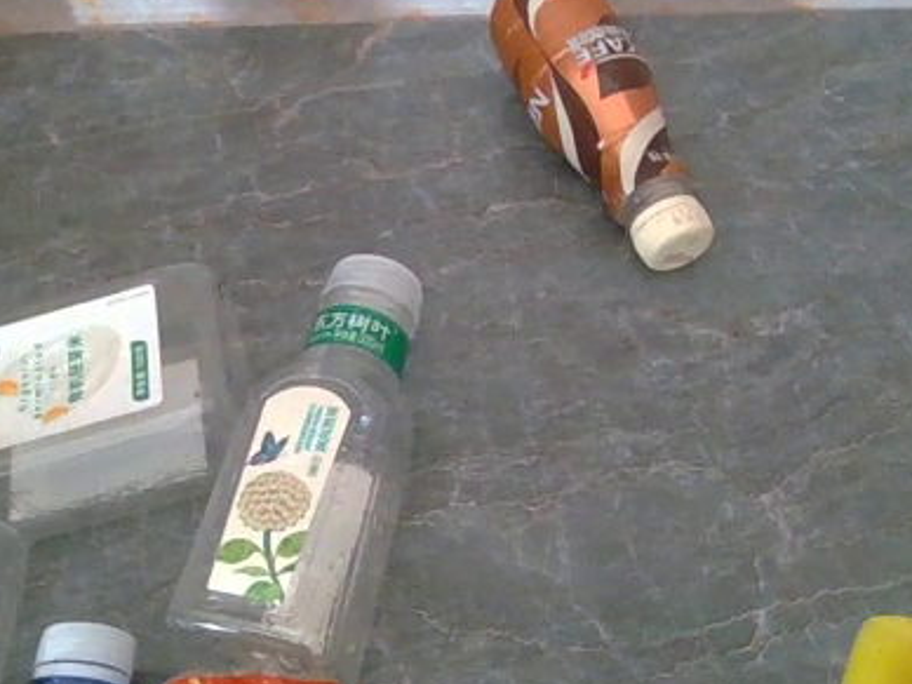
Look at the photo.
In this photo, which way must the white cap located at x=673, y=229 travel vertically to reach the colourful label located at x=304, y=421: up or down?
=> down
is the white cap located at x=673, y=229 on the right or left of the robot hand in this shot?
=> right
in this photo, which way does the colourful label have to slide to end up at the bottle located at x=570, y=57: right or left?
=> right
Would the fingertips go beyond being level with the bottle if the gripper moved 200 mm the way it points?
=> no
In the direction the gripper is pointing, would moving 130 mm take the fingertips beyond the colourful label?
=> no
Which is it in the photo: is the bottle up or down from the colourful label?
=> up
